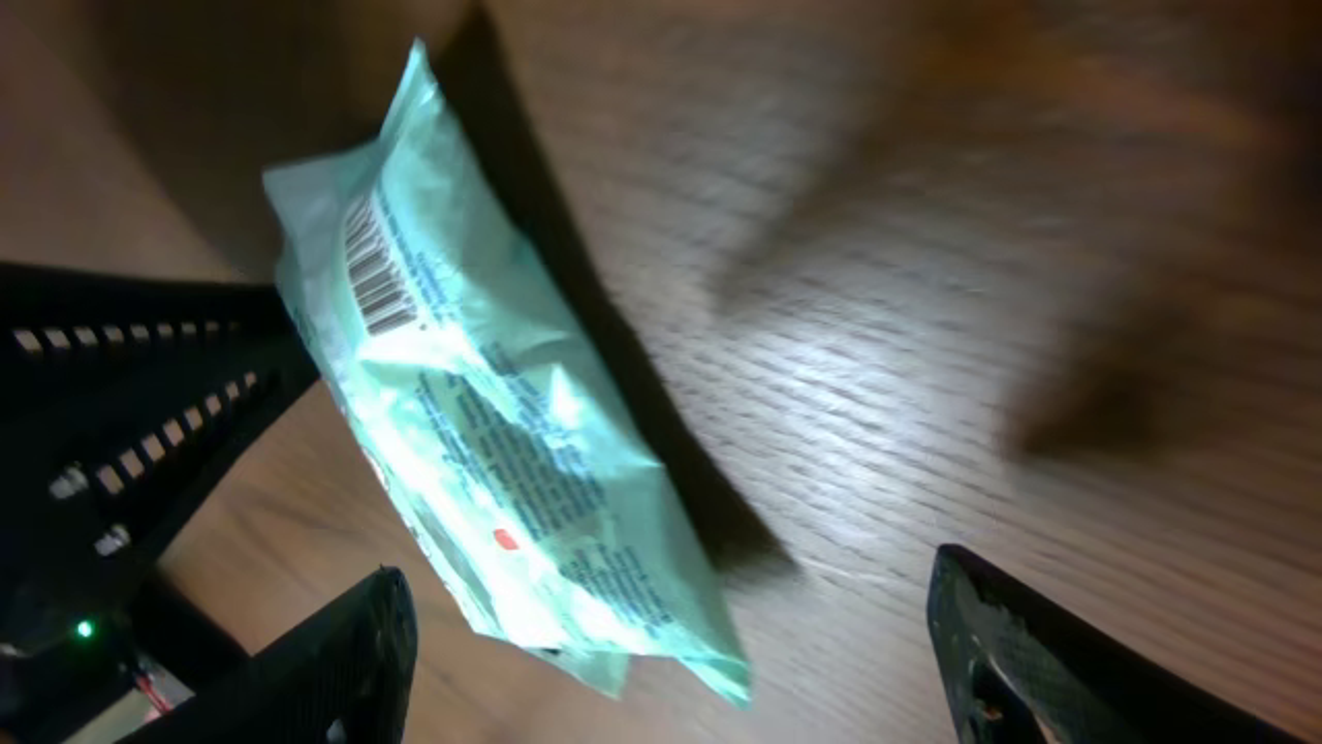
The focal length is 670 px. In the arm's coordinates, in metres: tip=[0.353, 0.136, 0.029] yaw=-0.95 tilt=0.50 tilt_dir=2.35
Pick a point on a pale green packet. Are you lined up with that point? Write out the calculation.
Pale green packet: at (525, 478)
Spot straight below the gripper: (760, 461)
Gap right in the image ~ -0.038 m
Gap up in the image ~ -0.003 m
Image right, in the arm's axes = (cos(yaw), sin(yaw)) = (cos(-0.95), sin(-0.95)) = (0.582, -0.813)
Image up, in the arm's axes = (-sin(yaw), cos(yaw)) = (0.813, 0.582)
Move = gap right * image right + gap up * image up = -0.038 * (0.582, -0.813) + (-0.003) * (0.813, 0.582) = (-0.025, 0.029) m
Goal = tip + move = (0.353, 0.136) + (-0.025, 0.029) = (0.328, 0.165) m
Distance to move = sqrt((-0.025)**2 + 0.029**2) = 0.038 m
Lined up (within 0.02 m)? 0.038 >= 0.02, so no
